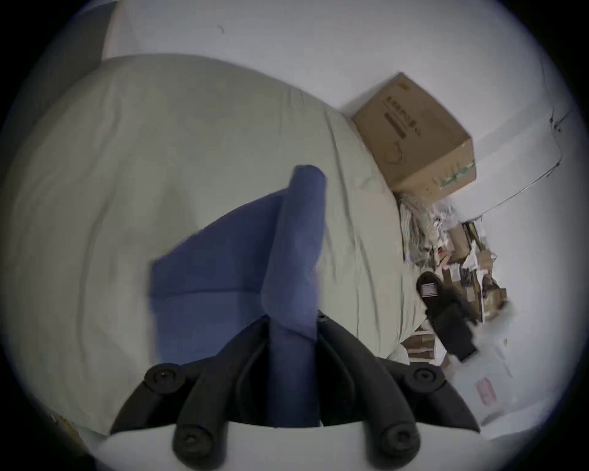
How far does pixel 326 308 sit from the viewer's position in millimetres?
277

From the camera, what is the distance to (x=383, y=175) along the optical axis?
29.54 inches

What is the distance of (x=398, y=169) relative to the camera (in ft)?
2.243

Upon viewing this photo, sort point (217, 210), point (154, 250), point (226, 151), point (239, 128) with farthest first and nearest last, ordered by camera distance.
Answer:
point (239, 128)
point (226, 151)
point (217, 210)
point (154, 250)

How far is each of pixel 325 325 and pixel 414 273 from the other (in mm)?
640

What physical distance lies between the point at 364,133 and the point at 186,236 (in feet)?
3.382

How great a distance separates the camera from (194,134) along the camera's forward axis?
26.2 cm

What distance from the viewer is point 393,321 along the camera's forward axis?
0.376 meters

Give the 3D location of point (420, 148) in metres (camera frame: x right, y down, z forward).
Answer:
(0.564, -0.393, 0.582)

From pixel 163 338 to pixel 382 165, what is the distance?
3.197ft

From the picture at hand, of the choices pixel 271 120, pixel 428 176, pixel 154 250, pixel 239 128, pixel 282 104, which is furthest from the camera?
pixel 428 176

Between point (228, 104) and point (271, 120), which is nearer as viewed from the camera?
point (228, 104)

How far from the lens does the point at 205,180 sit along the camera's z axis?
0.803 feet

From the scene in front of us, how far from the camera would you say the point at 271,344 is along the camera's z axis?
0.072 m

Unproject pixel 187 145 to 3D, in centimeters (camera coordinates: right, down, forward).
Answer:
(-19.1, -16.3, 24.6)

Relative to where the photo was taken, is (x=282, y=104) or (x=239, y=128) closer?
(x=239, y=128)

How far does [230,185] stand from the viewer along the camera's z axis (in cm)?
26.7

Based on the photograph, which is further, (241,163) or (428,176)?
(428,176)

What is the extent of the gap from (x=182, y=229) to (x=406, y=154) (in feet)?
2.896

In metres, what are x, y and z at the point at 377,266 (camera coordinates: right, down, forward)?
(0.215, 0.078, 0.414)

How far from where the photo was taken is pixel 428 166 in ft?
1.862

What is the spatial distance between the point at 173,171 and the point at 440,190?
1176 millimetres

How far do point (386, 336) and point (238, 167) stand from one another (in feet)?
1.614
